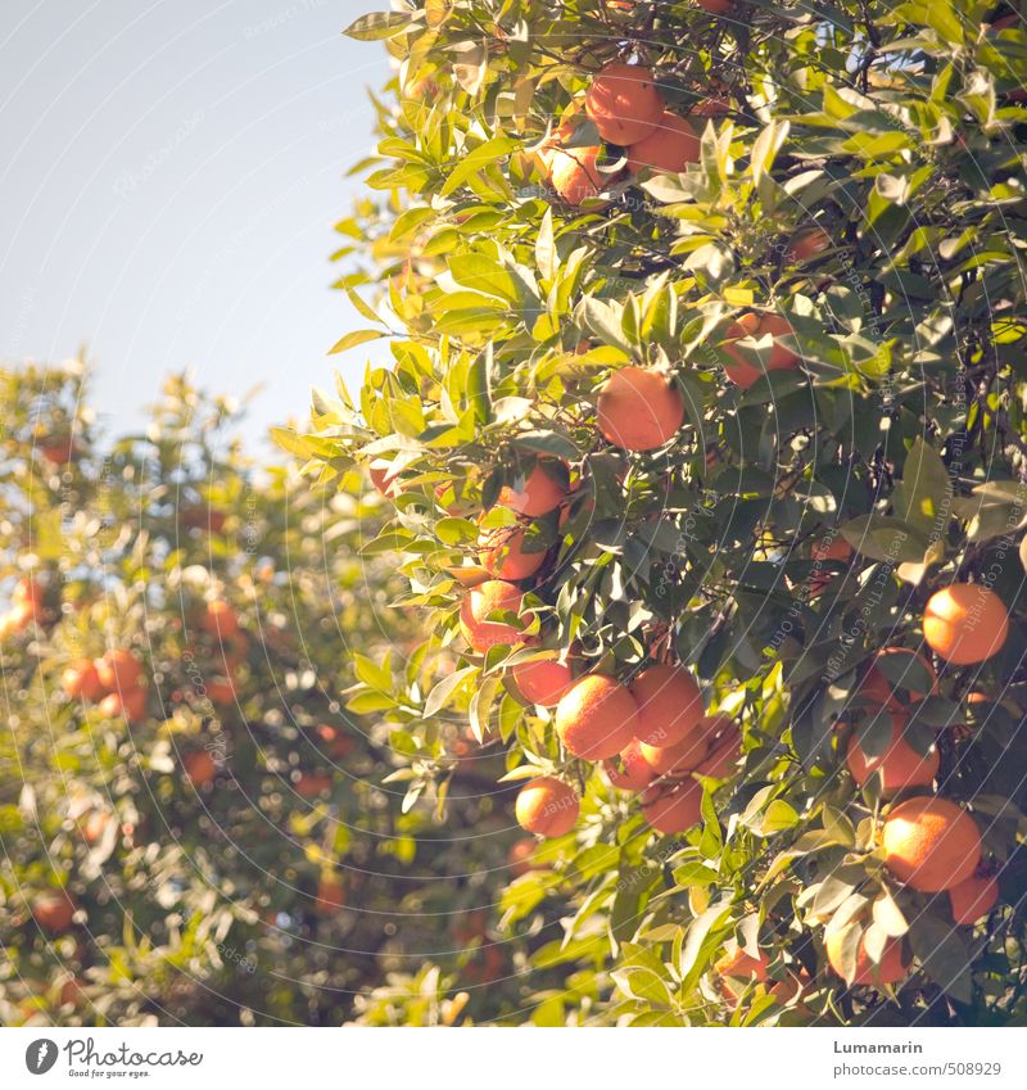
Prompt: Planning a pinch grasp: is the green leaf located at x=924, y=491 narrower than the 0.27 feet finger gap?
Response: yes

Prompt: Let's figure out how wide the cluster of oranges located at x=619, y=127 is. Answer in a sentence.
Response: In reality, the cluster of oranges located at x=619, y=127 is 0.4 feet wide.

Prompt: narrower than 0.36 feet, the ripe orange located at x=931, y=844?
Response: yes

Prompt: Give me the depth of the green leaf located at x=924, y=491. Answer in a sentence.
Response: The distance between the lens and the green leaf located at x=924, y=491 is 3.9 feet.

